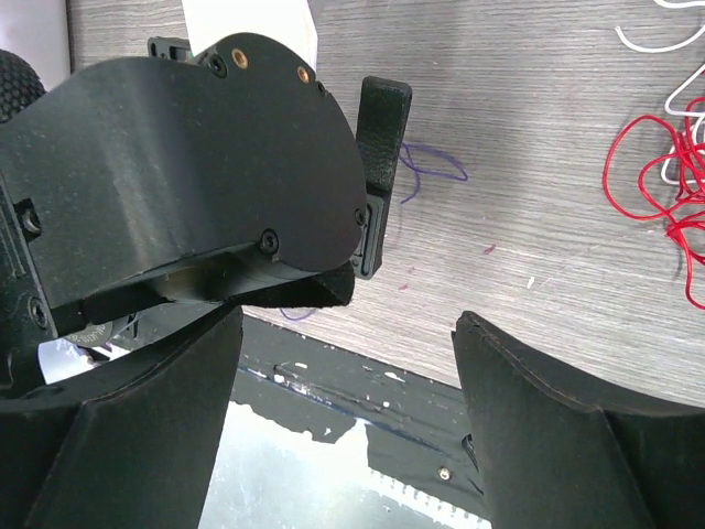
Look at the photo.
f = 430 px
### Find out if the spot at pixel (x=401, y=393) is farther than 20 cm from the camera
Yep

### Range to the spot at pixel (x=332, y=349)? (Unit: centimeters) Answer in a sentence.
The range from the camera to the spot at pixel (x=332, y=349) is 38.7 cm.

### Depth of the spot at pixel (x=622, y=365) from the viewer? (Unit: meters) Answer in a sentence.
From the viewpoint of this photo, the spot at pixel (x=622, y=365) is 0.279 m away.

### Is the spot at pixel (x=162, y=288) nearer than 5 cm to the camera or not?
Nope

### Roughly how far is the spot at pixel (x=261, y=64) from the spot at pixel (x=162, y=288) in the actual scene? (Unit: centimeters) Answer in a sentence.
From the spot at pixel (x=261, y=64) to the spot at pixel (x=162, y=288) it is 6.4 cm.

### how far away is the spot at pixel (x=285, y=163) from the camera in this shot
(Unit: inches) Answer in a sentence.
The camera is separated from the spot at pixel (x=285, y=163) by 3.8 in.

